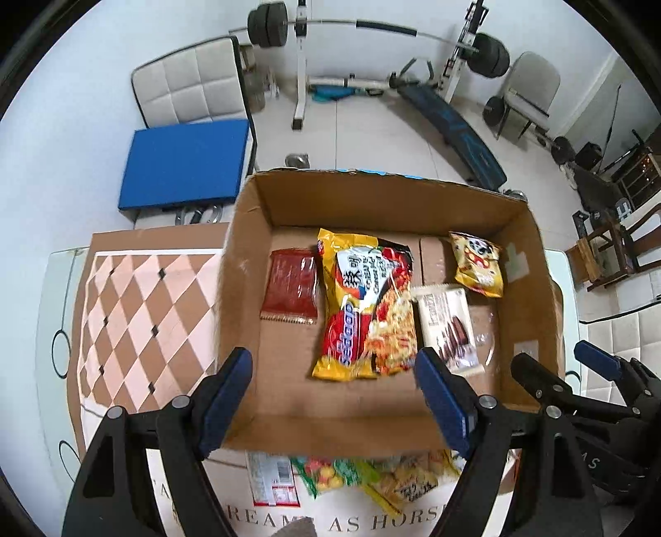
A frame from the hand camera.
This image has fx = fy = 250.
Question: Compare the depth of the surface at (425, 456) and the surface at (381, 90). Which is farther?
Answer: The surface at (381, 90)

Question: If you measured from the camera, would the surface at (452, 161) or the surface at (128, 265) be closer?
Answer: The surface at (128, 265)

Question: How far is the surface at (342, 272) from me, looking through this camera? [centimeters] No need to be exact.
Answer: Approx. 27 centimeters

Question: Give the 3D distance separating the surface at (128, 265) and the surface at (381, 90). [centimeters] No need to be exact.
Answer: Approx. 192 centimeters

